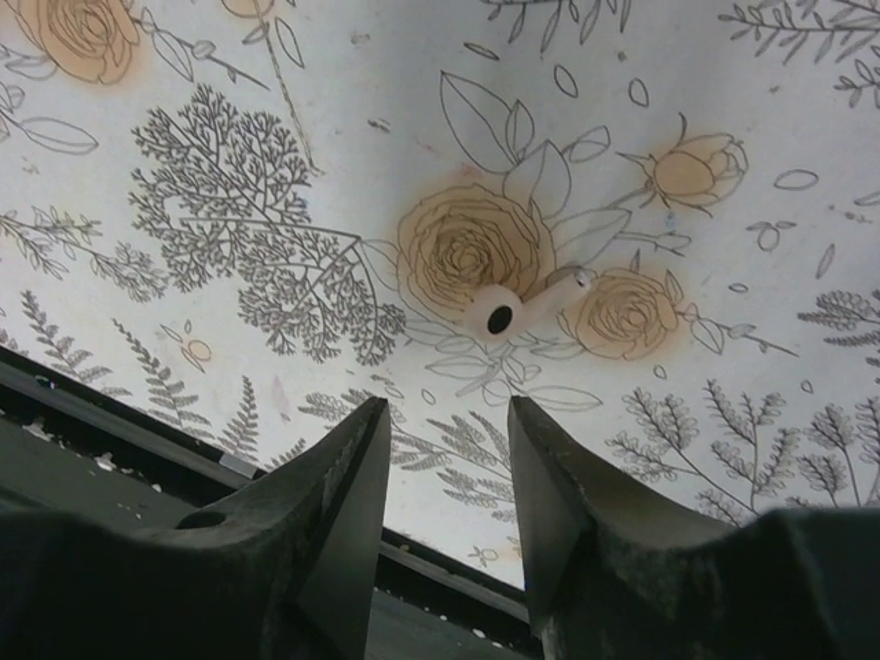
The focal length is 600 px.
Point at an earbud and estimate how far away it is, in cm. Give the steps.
Location: (499, 316)
Edge pixels: (464, 318), (580, 298)
Size in pixels = √((580 − 464)² + (318 − 298)²) = 118 px
Real size ≈ 3.1 cm
Distance = focal length × real size / size in pixels = 600 × 3.1 / 118 = 15.8 cm
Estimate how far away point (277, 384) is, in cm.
18.4
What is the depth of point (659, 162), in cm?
13.1
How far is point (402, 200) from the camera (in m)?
0.15
